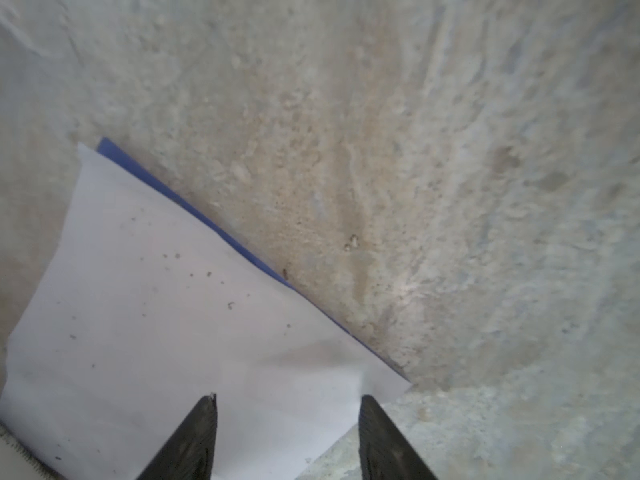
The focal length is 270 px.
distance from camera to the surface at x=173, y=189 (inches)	3.1
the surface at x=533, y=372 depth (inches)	3.8
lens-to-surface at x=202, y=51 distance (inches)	2.7
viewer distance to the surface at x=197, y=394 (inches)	4.0
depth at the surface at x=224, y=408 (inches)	4.1
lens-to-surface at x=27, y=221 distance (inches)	3.2
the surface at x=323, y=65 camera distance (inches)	2.8
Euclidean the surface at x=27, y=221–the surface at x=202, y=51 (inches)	3.2
